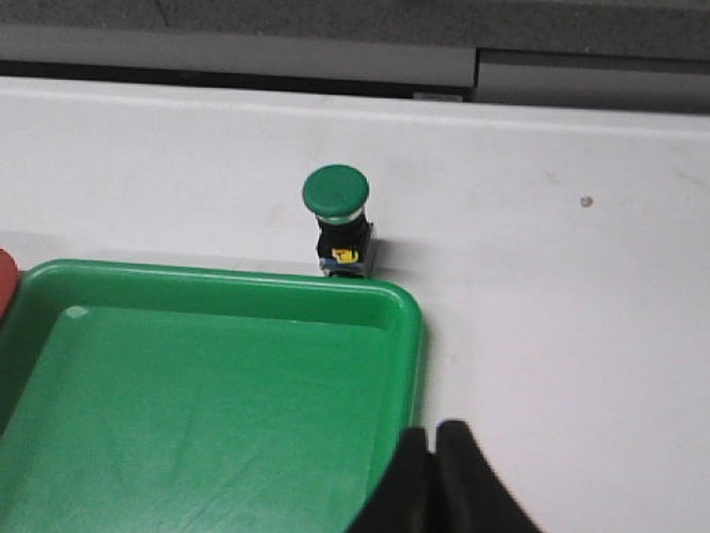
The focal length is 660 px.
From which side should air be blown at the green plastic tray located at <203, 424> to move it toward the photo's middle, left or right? left
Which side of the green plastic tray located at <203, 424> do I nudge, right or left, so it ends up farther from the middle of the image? right
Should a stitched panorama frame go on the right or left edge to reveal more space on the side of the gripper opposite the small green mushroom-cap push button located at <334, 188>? right
